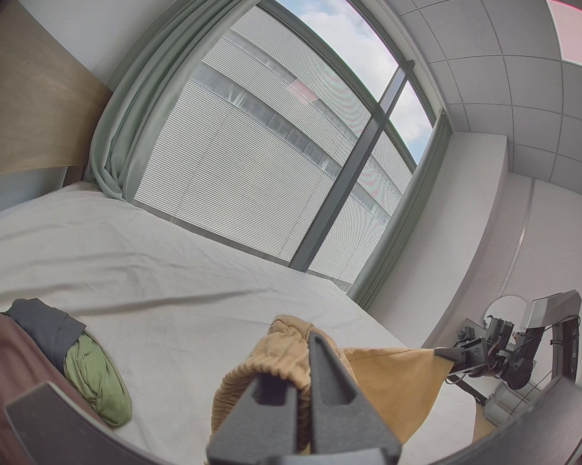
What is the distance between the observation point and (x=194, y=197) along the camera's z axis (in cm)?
106.0

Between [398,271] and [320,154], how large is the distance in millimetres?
1564

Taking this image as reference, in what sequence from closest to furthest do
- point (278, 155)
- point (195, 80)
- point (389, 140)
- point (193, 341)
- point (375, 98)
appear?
point (193, 341) < point (195, 80) < point (278, 155) < point (375, 98) < point (389, 140)

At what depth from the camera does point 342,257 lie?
1.730 metres

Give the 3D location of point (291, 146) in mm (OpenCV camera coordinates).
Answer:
(-2, -618, 1261)

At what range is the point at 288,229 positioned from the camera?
1471mm

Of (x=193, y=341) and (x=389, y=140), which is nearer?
(x=193, y=341)

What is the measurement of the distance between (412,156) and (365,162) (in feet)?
3.164

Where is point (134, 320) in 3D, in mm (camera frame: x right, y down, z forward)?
(-336, 185, 303)

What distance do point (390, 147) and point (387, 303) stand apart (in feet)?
5.574

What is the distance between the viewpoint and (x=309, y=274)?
1541mm

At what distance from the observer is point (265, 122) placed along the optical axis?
3.666 ft

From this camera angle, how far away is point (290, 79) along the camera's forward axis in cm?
108.7

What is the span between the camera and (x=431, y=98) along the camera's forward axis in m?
1.673

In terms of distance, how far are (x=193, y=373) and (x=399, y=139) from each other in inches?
91.75

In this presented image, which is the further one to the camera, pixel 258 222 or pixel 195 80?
pixel 258 222

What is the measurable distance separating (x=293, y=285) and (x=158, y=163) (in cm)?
106.1

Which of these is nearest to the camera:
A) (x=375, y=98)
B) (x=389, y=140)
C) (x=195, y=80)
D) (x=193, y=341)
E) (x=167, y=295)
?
(x=193, y=341)

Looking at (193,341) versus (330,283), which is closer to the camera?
(193,341)

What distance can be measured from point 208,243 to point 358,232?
1.328 metres

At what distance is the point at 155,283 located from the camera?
0.447 meters

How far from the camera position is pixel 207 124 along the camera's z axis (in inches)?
37.66

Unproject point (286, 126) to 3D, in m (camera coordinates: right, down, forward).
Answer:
(-0.035, -0.737, 1.196)
